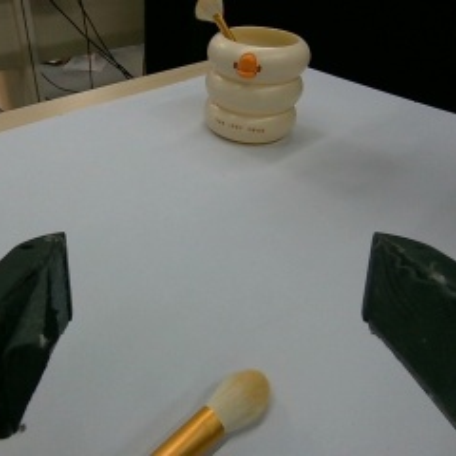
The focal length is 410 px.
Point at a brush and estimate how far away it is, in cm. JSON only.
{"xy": [236, 405], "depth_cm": 20.3}
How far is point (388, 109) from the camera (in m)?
0.54
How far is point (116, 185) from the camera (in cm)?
37.7
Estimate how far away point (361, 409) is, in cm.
21.9
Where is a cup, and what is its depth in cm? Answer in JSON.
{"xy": [259, 61], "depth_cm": 38.5}
